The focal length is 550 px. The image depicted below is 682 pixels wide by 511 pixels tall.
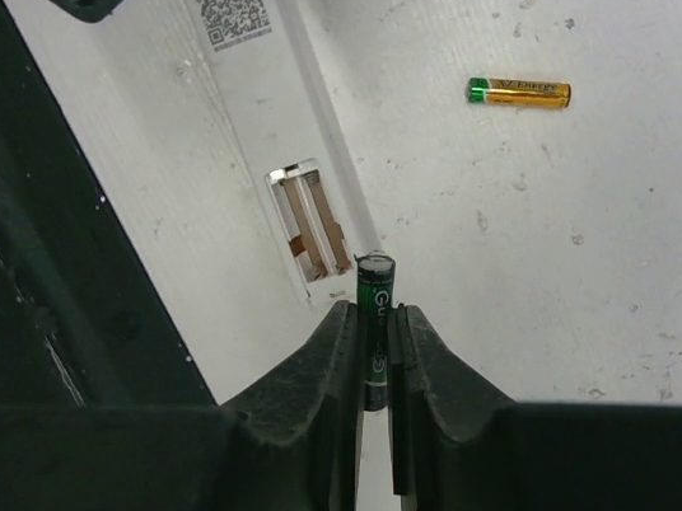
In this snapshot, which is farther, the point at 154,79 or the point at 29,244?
the point at 29,244

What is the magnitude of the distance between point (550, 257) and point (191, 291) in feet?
0.562

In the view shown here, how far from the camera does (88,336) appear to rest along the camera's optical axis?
0.936 feet

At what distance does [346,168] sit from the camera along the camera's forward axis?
25.1cm

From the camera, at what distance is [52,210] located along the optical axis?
0.273 m

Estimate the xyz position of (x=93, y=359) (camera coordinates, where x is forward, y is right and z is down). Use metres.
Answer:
(0.288, -0.123, 0.052)

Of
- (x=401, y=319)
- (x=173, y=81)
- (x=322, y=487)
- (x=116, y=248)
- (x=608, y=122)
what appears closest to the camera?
(x=322, y=487)

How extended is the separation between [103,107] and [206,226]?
0.071 m

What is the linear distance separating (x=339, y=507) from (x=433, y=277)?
173mm

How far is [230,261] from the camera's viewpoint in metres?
0.268

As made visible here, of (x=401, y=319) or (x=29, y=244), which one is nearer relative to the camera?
(x=401, y=319)

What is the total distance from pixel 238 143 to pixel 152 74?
57mm

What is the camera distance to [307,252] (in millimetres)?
243

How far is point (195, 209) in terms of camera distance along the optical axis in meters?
0.264

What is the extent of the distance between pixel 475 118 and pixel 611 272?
0.095 metres

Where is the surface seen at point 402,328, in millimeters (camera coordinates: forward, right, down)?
(123, 14, 16)

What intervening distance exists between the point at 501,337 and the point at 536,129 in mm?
98

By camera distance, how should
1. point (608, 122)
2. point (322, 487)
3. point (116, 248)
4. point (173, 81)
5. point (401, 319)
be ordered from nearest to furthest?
1. point (322, 487)
2. point (401, 319)
3. point (608, 122)
4. point (173, 81)
5. point (116, 248)

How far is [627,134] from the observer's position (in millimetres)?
232

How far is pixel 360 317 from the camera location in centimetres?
14.2

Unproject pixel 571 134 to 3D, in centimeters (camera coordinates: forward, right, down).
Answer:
(23.5, 10.2, -5.4)

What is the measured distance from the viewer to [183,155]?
25.9cm

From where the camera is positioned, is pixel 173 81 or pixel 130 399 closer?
pixel 173 81
